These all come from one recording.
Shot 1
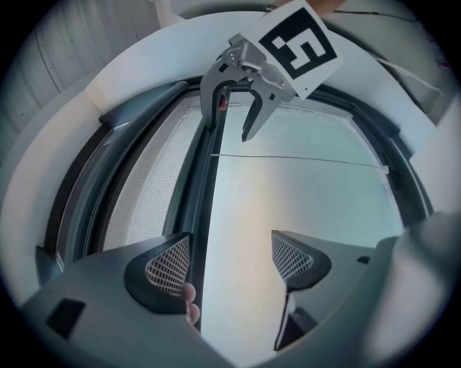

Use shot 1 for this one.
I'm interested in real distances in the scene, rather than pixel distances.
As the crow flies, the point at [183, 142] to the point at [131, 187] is 173 mm.
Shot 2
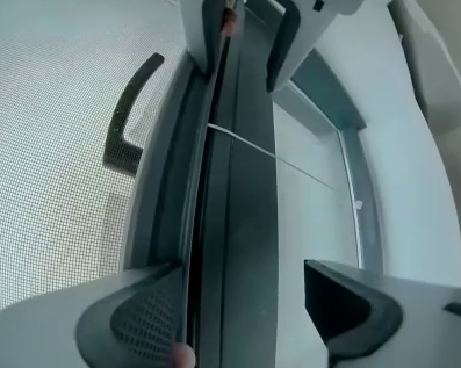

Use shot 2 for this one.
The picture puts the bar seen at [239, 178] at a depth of 153 mm.
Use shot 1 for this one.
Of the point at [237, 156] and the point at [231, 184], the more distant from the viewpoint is the point at [237, 156].
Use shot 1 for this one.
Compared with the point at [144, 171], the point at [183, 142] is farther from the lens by 73 mm.
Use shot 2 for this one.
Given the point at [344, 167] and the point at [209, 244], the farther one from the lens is the point at [344, 167].
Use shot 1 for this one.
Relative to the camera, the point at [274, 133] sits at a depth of 265 mm.
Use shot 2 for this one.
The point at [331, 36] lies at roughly 353 mm from the camera.
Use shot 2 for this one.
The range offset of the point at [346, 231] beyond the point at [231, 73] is 347 mm.
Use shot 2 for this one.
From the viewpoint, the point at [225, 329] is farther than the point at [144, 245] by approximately 25 mm.
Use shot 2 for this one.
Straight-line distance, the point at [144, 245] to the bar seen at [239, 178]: 95 mm.
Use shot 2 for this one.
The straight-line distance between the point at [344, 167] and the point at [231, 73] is 677 mm.
